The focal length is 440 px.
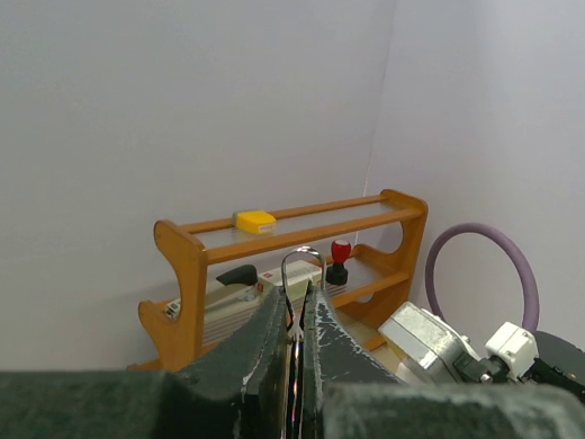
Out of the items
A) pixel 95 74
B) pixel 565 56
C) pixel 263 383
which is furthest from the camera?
pixel 565 56

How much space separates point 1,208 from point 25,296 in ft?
0.399

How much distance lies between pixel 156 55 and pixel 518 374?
57.4cm

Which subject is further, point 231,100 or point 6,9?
point 231,100

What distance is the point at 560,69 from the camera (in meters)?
0.669

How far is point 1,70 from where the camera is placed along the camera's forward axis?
500 mm

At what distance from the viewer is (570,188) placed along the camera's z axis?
2.224 feet

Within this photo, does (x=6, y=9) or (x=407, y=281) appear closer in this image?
(x=6, y=9)

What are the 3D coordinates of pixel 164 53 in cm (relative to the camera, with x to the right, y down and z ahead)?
(-17.3, -22.6, 60.8)

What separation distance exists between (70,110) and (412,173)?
0.631 metres

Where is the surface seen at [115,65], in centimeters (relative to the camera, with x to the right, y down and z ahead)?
(-22.5, -19.6, 57.2)

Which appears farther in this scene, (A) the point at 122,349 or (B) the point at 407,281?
(B) the point at 407,281

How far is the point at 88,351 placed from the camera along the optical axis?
66.2 centimetres

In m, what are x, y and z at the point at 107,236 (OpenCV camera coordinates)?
(-0.259, 0.025, 0.633)

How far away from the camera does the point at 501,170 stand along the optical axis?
2.497 ft

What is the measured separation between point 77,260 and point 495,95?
72.4cm

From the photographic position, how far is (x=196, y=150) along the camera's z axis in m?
0.685

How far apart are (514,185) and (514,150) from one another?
0.201 feet

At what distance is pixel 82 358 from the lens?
0.660 meters

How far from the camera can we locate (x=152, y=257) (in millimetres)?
689

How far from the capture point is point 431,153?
0.863 metres

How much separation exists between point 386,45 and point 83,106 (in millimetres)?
611

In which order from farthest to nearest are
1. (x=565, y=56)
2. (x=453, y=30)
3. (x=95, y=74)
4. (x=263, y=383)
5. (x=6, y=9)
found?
(x=453, y=30) → (x=565, y=56) → (x=95, y=74) → (x=6, y=9) → (x=263, y=383)
